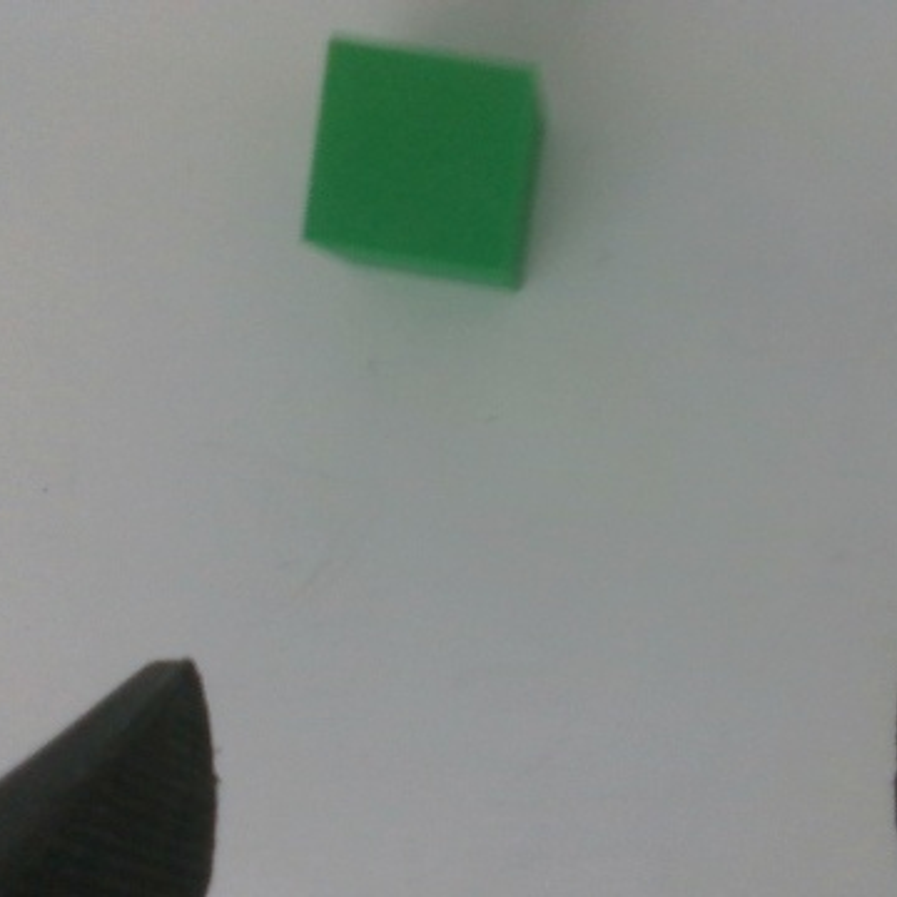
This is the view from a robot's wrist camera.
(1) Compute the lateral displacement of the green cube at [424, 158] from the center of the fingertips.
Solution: That's 28 mm left.
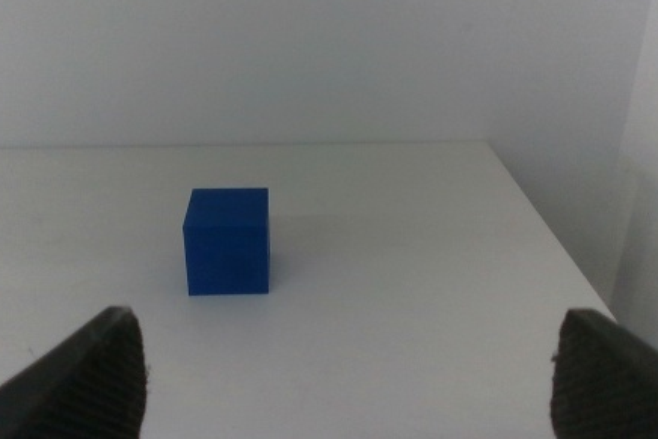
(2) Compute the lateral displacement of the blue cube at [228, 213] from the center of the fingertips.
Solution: That's 60 mm left.
